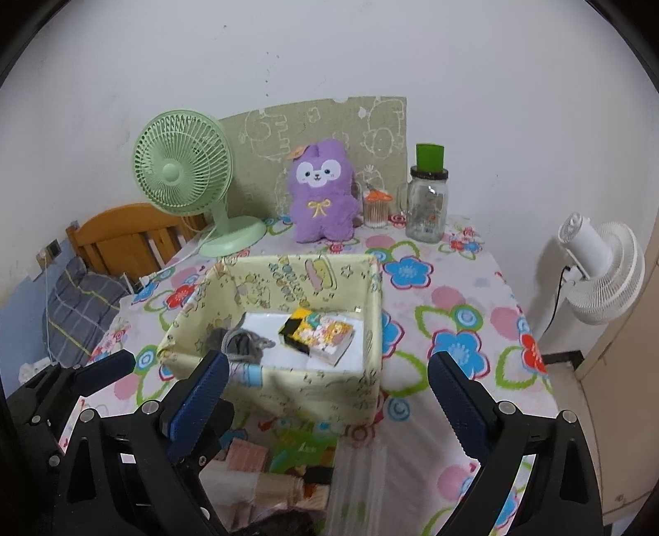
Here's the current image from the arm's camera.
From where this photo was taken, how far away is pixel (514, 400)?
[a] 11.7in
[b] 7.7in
b
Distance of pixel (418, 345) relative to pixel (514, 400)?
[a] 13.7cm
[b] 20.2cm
a
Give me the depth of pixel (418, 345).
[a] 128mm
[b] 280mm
b
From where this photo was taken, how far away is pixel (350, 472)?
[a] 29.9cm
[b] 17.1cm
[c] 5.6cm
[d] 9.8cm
b
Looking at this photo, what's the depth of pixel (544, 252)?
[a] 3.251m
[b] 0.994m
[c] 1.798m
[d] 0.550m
d
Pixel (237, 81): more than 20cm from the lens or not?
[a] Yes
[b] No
a
